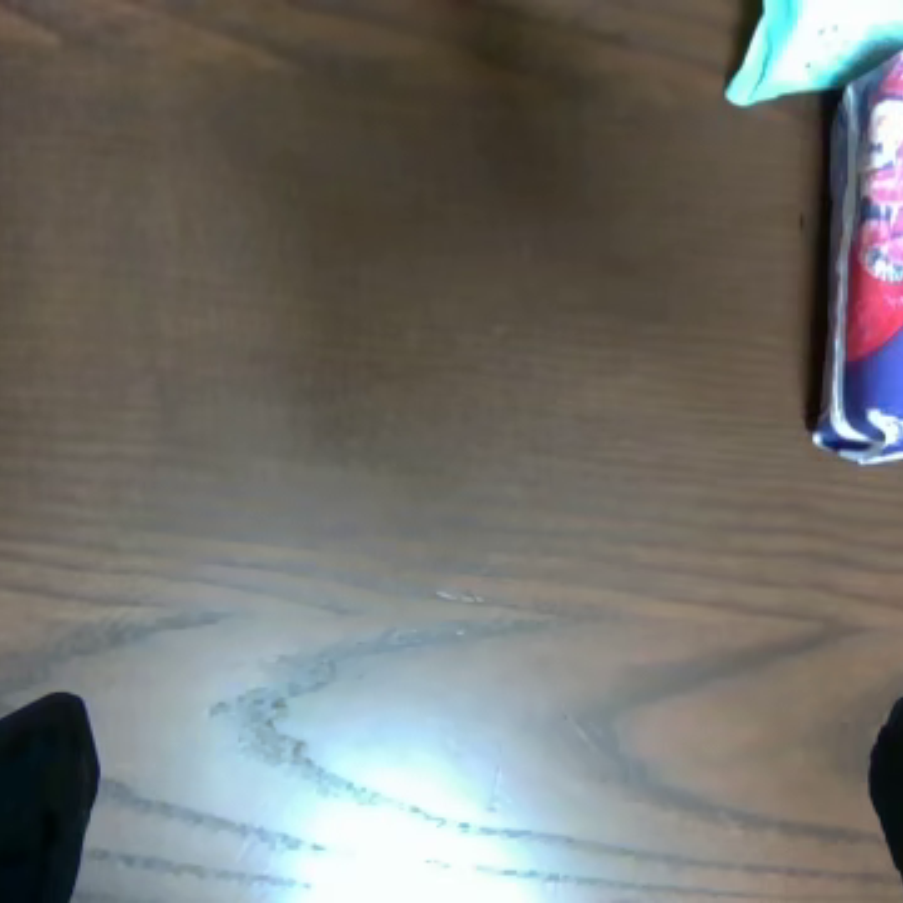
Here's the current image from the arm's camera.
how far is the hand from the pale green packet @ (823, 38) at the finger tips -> The fingertips are 11.5 inches from the pale green packet @ (823, 38).
